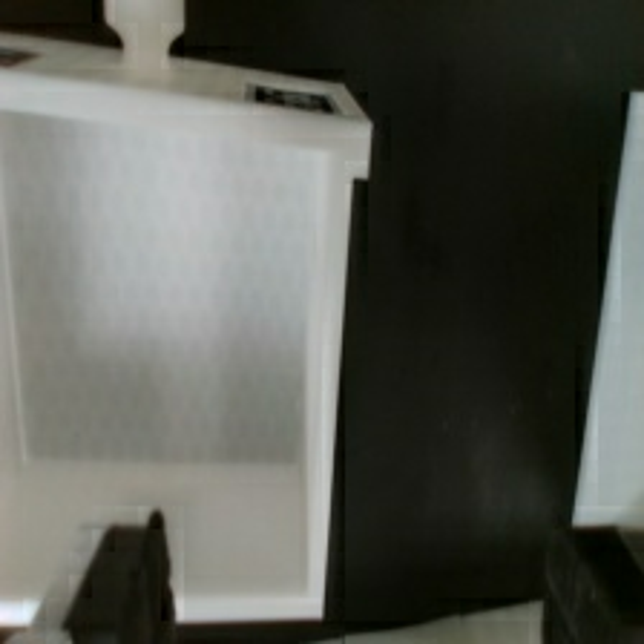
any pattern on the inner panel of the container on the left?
Yes, it has a faint, repeating grey pattern.
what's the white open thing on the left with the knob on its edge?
a white box or drawer
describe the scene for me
A white, open, box-like container with a knob on its top edge sits on the left against a dark surface. Another pale object is partly visible at the right edge, and dark gripper fingers show at the bottom left and bottom right. The image is fairly blurry.
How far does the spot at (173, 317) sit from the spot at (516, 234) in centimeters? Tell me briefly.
Somewhere around 12.4 cm.
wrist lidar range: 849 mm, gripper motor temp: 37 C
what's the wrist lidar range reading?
The wrist lidar range reads 849 mm.
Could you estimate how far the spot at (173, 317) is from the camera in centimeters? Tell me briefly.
Depth: 15.8 cm.
